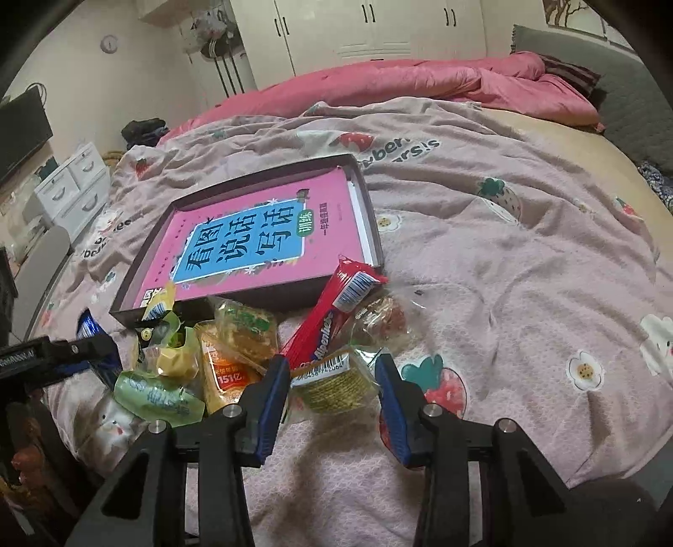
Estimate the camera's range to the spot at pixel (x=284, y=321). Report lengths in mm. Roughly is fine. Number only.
210
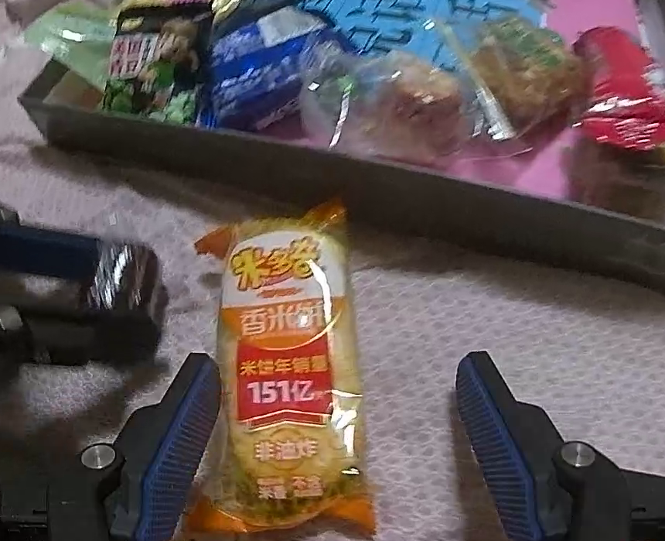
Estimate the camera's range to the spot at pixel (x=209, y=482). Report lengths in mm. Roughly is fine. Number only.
117
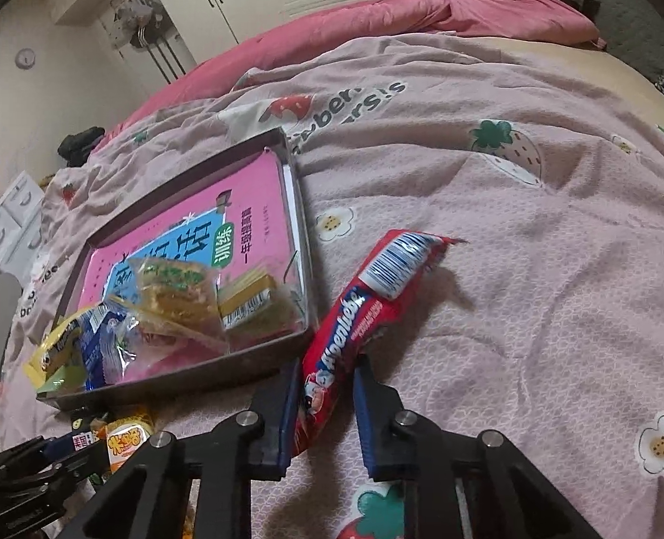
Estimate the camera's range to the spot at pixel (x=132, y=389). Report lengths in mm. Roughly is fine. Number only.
129
